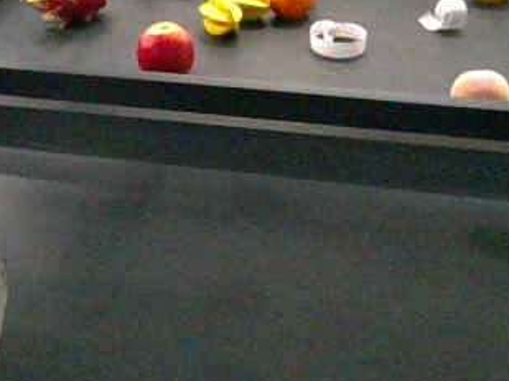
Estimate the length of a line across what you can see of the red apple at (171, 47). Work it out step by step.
Actual size: about 8.9 cm
Edges: (137, 47), (193, 47)
Size in the image = 193 - 137 = 56 px
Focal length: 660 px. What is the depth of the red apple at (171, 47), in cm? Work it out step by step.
Depth = focal length * actual size / size in the image = 660 * 8.9 / 56 = 104.9 cm
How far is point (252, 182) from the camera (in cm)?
81.3
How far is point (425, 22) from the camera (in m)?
1.19
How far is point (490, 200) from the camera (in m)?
0.78
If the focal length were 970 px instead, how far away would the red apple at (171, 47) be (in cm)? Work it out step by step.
Depth = focal length * actual size / size in the image = 970 * 8.9 / 56 = 154.2 cm
